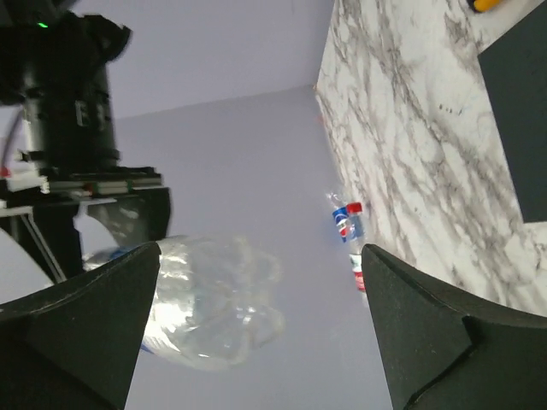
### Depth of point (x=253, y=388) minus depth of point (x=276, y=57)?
-13.9 cm.

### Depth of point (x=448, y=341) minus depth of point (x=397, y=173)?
-47.6 cm.

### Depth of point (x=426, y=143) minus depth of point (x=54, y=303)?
37.4 cm.

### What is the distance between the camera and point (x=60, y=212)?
19.2 cm.

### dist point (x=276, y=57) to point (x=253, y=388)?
77.8 cm.

